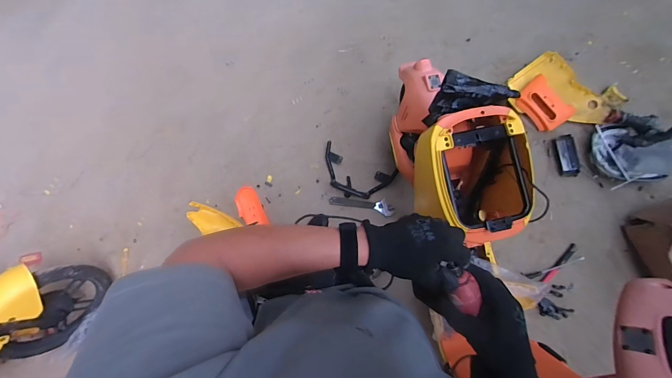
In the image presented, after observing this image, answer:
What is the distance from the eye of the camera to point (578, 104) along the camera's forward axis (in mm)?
1576

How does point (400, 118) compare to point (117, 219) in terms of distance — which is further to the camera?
point (117, 219)

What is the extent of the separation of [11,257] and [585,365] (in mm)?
2557

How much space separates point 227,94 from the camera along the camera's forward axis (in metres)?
1.564

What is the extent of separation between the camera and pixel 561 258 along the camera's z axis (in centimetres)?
144.6

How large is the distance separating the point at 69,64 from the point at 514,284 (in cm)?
215.0

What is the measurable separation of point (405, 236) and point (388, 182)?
1093 millimetres

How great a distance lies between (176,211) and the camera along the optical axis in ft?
4.965

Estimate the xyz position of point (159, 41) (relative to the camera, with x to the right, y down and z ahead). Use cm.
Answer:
(-84.9, -70.8, 157.4)

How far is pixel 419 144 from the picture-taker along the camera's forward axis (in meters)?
0.995

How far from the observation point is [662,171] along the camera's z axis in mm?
1433

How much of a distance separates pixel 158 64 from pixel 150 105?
0.683ft

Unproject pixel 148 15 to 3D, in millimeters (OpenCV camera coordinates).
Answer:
(-917, -848, 1596)

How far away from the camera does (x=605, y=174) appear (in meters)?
1.484

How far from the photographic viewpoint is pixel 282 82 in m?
1.587

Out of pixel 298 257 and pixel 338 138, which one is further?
pixel 338 138

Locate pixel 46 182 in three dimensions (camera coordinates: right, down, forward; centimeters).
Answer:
(-132.8, -3.1, 150.1)

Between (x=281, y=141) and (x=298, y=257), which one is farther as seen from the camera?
(x=281, y=141)

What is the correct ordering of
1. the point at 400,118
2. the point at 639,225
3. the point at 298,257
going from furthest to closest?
the point at 639,225
the point at 400,118
the point at 298,257

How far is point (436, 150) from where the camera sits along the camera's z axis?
0.894 m

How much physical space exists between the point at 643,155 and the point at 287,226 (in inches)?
69.09

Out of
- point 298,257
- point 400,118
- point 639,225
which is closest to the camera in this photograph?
point 298,257

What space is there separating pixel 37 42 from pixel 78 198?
2.641 ft
